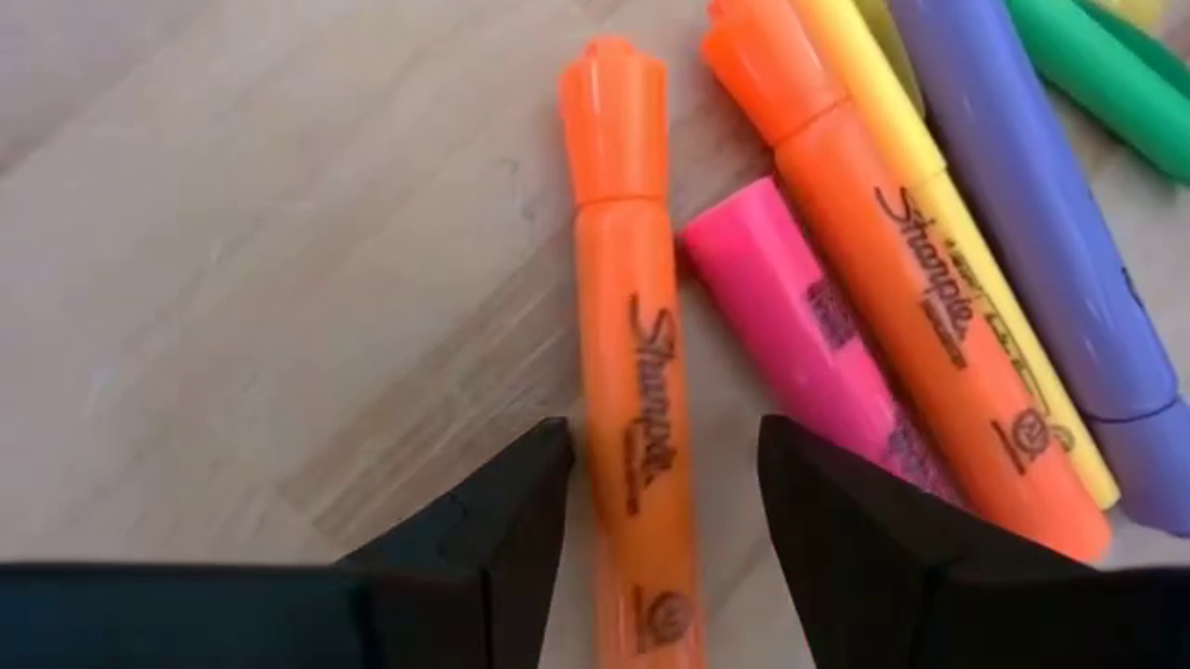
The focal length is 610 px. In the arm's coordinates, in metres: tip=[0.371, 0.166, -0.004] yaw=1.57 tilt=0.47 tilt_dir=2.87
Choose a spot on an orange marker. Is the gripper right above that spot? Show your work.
Orange marker: pixel (882, 242)
Spot straight below the gripper: (655, 440)
Offset right in the image ~ 0.036 m
Offset up in the image ~ 0.034 m
Image right, in the arm's axes = (cos(yaw), sin(yaw)) = (cos(1.57), sin(1.57)) = (0.001, 1.000)
Image up, in the arm's axes = (-sin(yaw), cos(yaw)) = (-1.000, 0.001)
Move = offset right * image right + offset up * image up = 0.036 * (0.001, 1.000) + 0.034 * (-1.000, 0.001) = (-0.034, 0.036) m
Goal = tip + move = (0.371, 0.166) + (-0.034, 0.036) = (0.337, 0.202) m
Distance to move = sqrt((-0.034)**2 + 0.036**2) = 0.050 m
Lined up (within 0.02 m)? 0.050 >= 0.02, so no
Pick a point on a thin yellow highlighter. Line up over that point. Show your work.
Thin yellow highlighter: pixel (841, 36)
Spot straight below the gripper: (655, 440)
Offset right in the image ~ 0.029 m
Offset up in the image ~ 0.069 m
Image right, in the arm's axes = (cos(yaw), sin(yaw)) = (cos(1.57), sin(1.57)) = (0.001, 1.000)
Image up, in the arm's axes = (-sin(yaw), cos(yaw)) = (-1.000, 0.001)
Move = offset right * image right + offset up * image up = 0.029 * (0.001, 1.000) + 0.069 * (-1.000, 0.001) = (-0.069, 0.029) m
Goal = tip + move = (0.371, 0.166) + (-0.069, 0.029) = (0.302, 0.195) m
Distance to move = sqrt((-0.069)**2 + 0.029**2) = 0.075 m
Lined up to begin with (within 0.02 m)? 0.075 >= 0.02, so no
